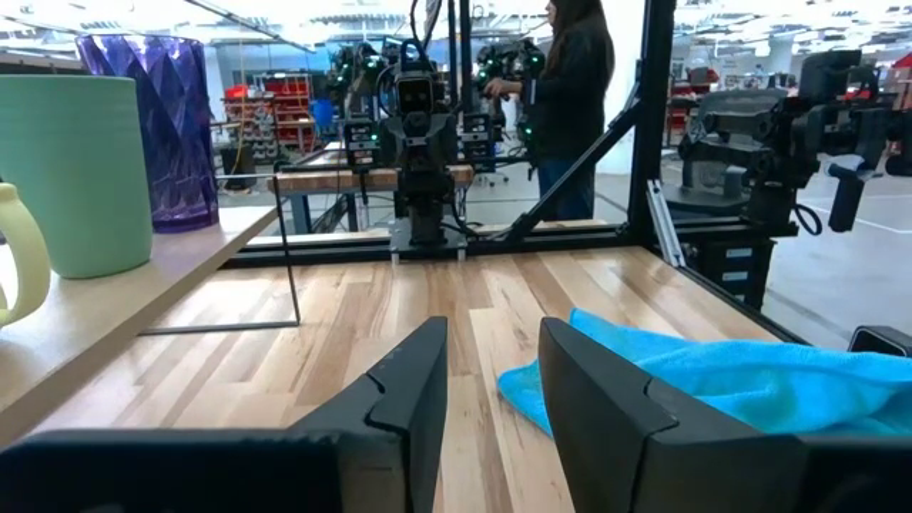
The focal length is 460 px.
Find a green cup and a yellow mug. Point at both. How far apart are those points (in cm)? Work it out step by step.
Green cup: pixel (71, 140), depth ~ 27.4 cm
Yellow mug: pixel (33, 291), depth ~ 19.1 cm
Offset across the image ~ 10.1 cm
Depth offset = 27.4 - 19.1 = 8.3 cm
Straight-line distance = sqrt(offset across the image**2 + depth offset**2) = sqrt(10.1**2 + 8.3**2) = 13.1 cm
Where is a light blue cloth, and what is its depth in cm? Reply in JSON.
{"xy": [795, 389], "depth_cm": 35.5}
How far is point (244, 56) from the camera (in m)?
4.514
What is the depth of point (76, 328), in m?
0.233
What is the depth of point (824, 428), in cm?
33.4
